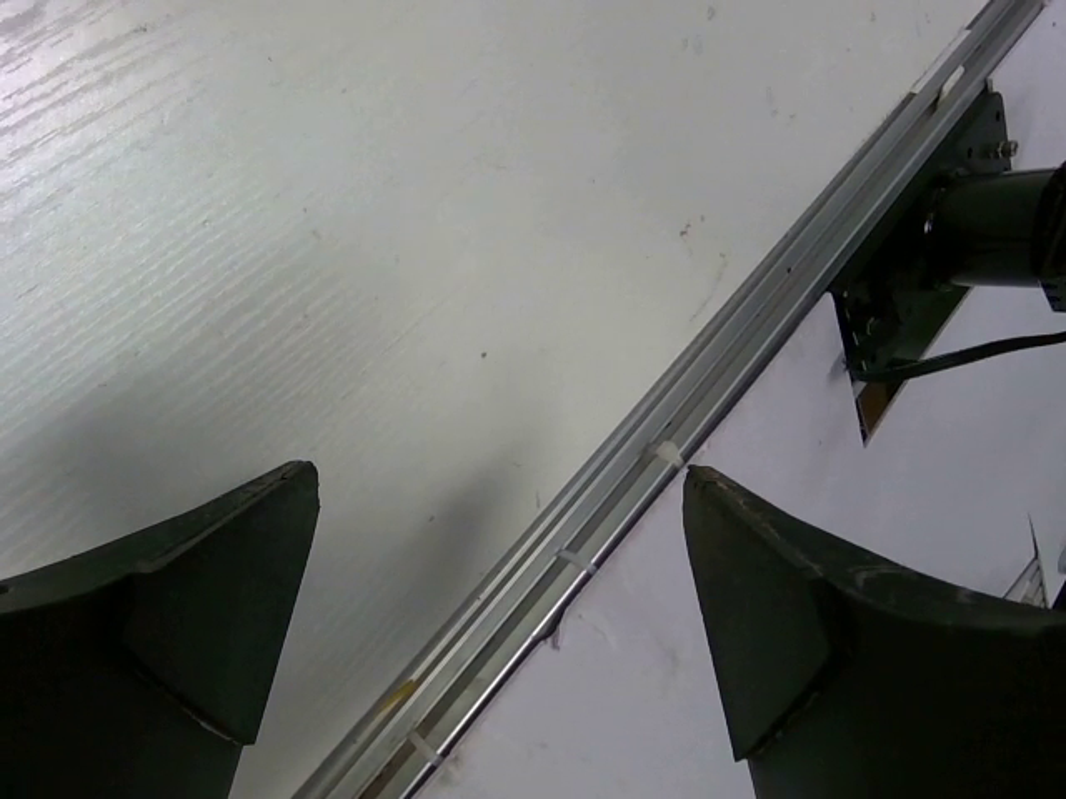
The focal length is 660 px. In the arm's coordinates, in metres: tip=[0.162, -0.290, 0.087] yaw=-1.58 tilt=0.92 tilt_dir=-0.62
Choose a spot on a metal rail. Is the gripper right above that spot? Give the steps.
Metal rail: pixel (402, 741)
Spot straight below the gripper: (365, 426)
Gap right in the picture ≈ 0.011 m
Gap up in the picture ≈ -0.121 m
Picture right, in the arm's axes = (cos(yaw), sin(yaw)) = (cos(-1.58), sin(-1.58)) = (-0.009, -1.000)
Picture up, in the arm's axes = (-sin(yaw), cos(yaw)) = (1.000, -0.009)
Move = gap right * picture right + gap up * picture up = 0.011 * (-0.009, -1.000) + (-0.121) * (1.000, -0.009) = (-0.121, -0.010) m
Target = tip + move = (0.162, -0.290) + (-0.121, -0.010) = (0.041, -0.300) m
Distance to move = sqrt((-0.121)^2 + (-0.010)^2) = 0.121 m
Lined up (within 0.02 m)? 0.121 >= 0.02, so no
